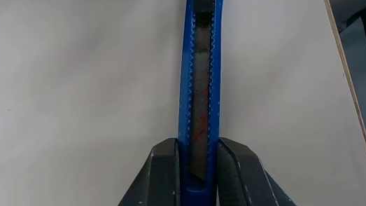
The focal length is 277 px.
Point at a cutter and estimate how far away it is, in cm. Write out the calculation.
Pixel: (199, 99)
Edge pixels: (180, 93), (220, 94)
Apparent size = sqrt((220 - 180)^2 + (94 - 93)^2) = 40 px
Physical size ≈ 1.5 cm
Depth = focal length * physical size / apparent size = 277 * 1.5 / 40 = 10.4 cm
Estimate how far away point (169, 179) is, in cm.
7.0
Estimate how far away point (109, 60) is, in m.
0.118
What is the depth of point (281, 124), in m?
0.105
